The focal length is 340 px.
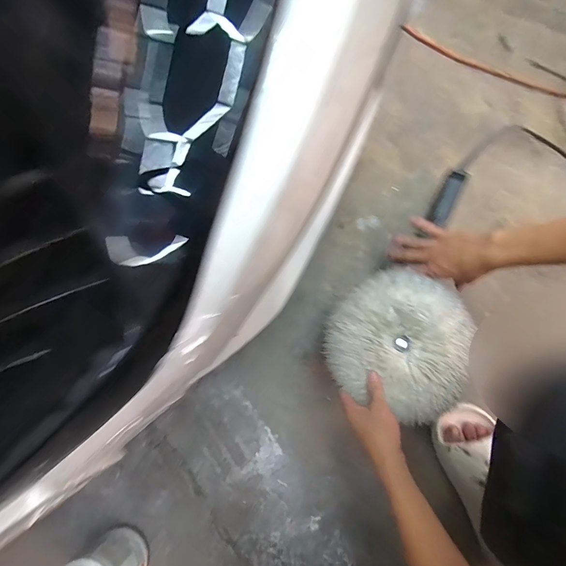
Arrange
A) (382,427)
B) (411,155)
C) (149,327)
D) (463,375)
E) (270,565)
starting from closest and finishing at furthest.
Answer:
1. (149,327)
2. (382,427)
3. (463,375)
4. (270,565)
5. (411,155)

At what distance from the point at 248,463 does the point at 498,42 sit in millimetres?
1040

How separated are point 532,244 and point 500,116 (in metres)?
0.459

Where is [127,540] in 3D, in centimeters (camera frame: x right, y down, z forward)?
(-25.1, 41.5, 54.7)

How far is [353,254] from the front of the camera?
0.691 meters

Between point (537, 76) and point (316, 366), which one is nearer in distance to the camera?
point (316, 366)

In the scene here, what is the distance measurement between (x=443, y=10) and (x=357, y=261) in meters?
0.663

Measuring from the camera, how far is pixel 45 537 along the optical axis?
58.1 centimetres

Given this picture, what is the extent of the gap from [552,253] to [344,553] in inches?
22.06

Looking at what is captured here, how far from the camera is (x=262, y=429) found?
62.3cm

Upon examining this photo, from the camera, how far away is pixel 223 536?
0.583 m

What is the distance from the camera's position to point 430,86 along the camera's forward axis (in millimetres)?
756

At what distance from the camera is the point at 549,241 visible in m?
0.427

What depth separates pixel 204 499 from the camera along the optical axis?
1.960ft

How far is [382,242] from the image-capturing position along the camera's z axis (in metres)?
0.688

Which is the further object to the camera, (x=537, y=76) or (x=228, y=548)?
(x=537, y=76)

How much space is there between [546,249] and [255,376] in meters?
0.491

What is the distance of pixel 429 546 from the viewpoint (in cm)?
33.9

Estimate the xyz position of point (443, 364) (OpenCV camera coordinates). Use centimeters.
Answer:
(23.5, 12.0, 49.4)

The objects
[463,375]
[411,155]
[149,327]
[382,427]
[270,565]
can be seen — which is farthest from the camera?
[411,155]

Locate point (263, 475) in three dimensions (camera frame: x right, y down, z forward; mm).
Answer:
(-34, 345, 607)

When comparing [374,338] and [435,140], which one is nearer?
[374,338]

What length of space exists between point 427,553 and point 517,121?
81.5 cm
